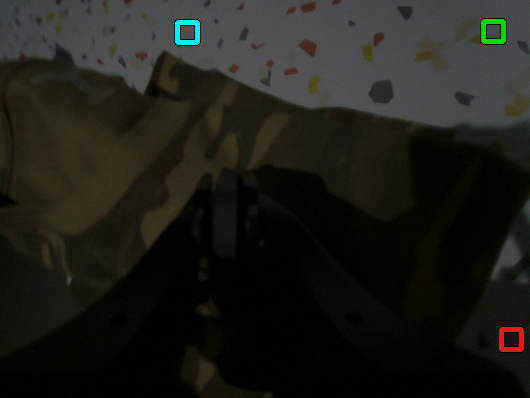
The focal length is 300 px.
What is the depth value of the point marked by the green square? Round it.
Somewhere near 18 cm.

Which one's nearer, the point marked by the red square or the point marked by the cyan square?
The point marked by the red square is the nearer one.

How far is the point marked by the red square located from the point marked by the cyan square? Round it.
It comes to 29 cm.

